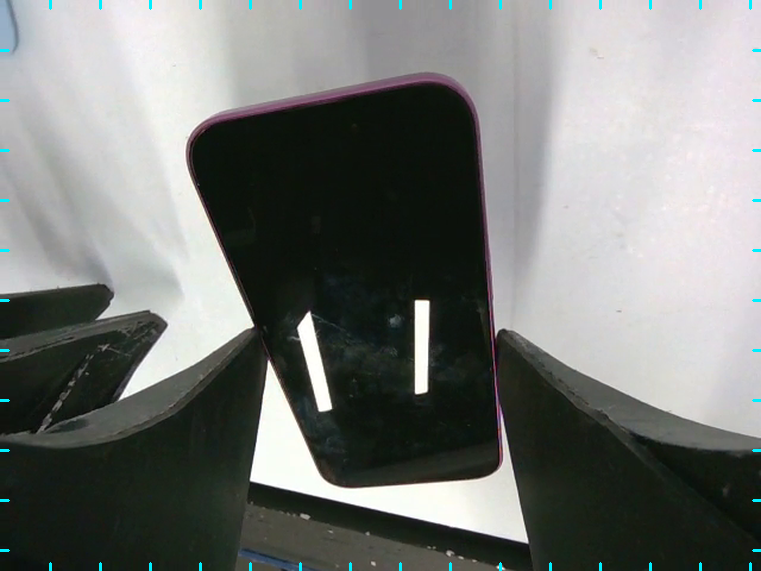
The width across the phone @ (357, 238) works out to 7 cm.
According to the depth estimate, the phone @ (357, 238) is 13 cm from the camera.
